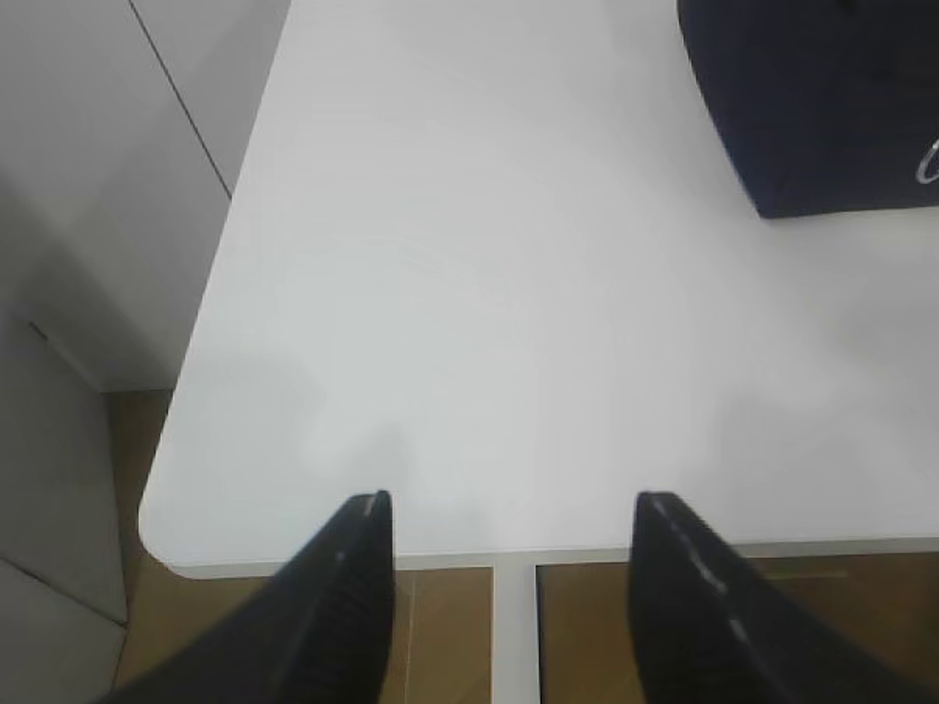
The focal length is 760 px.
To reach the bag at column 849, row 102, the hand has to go right.
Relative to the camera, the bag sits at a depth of 324 mm.
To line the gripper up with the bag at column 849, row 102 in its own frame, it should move 143 mm right and 55 mm up.
